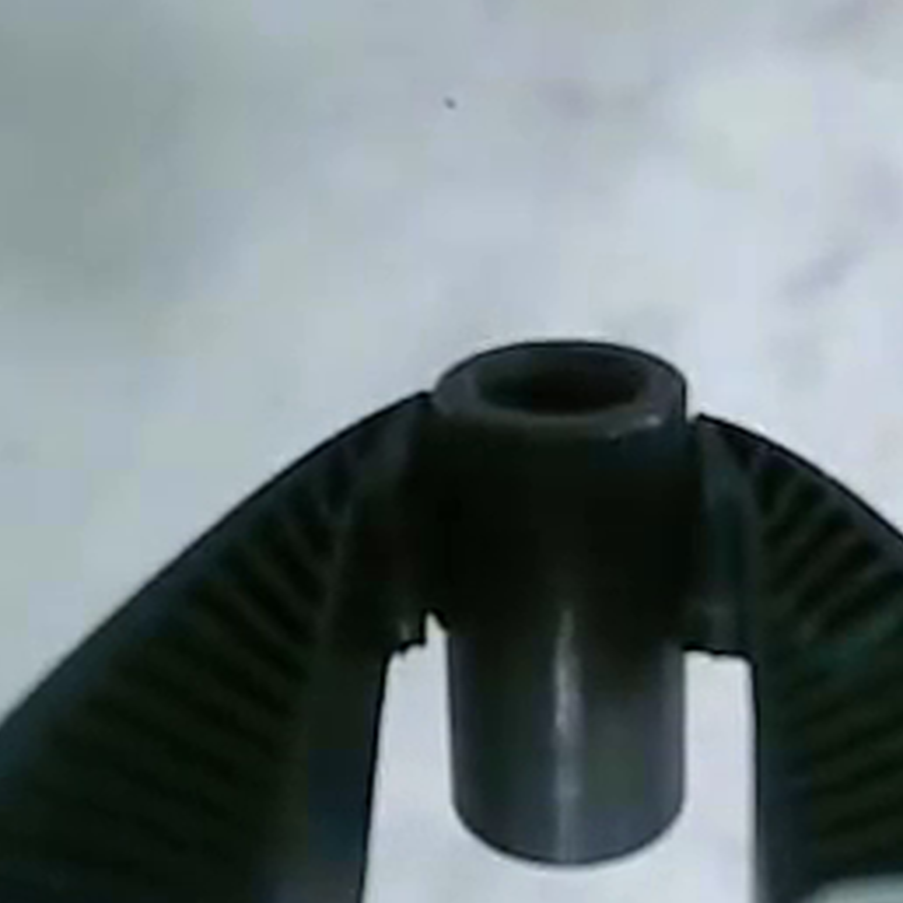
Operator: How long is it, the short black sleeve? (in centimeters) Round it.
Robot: Roughly 4 cm.
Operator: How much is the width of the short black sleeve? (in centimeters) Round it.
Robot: That'd be about 2 cm.
